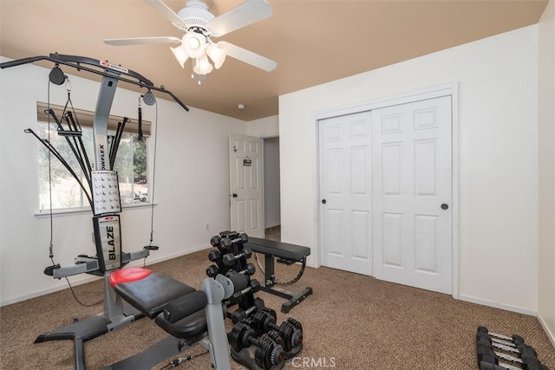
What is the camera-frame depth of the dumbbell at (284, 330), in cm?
169.1
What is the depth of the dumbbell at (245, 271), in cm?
188.8
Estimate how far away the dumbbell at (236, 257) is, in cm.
190.3
